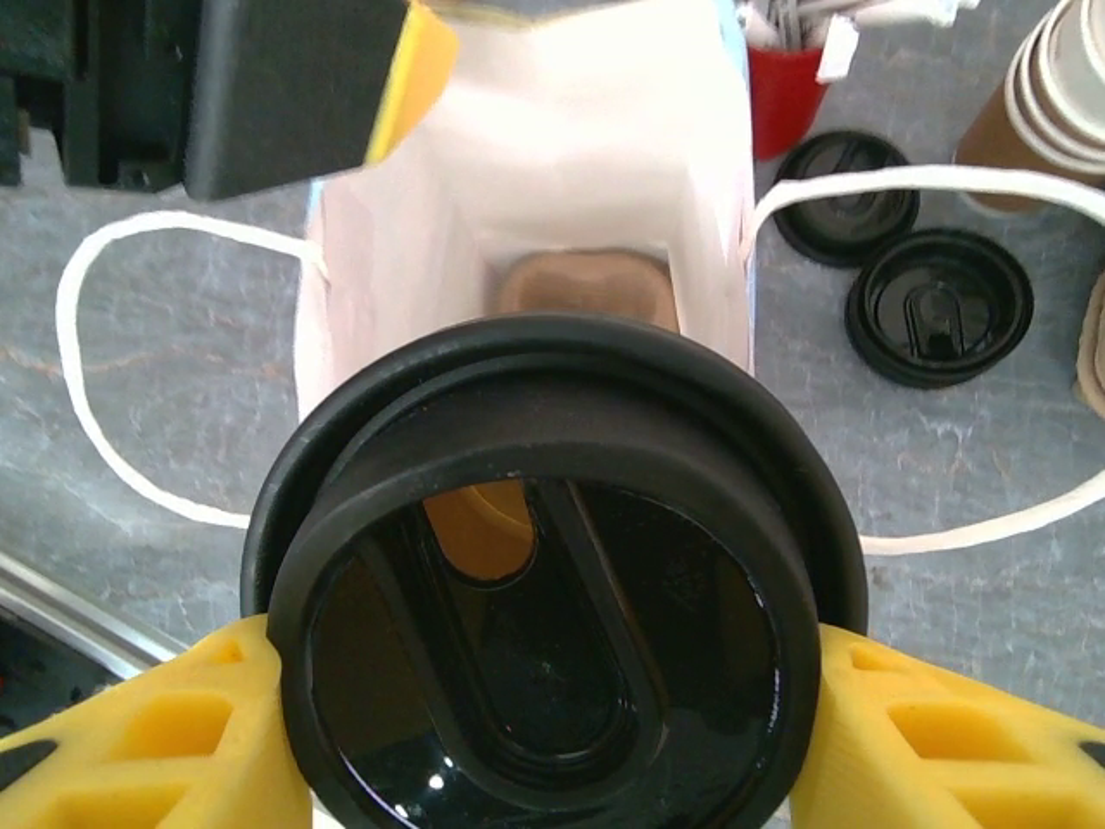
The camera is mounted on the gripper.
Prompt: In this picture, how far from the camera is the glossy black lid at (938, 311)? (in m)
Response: 0.386

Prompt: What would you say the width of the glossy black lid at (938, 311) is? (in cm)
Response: 9.3

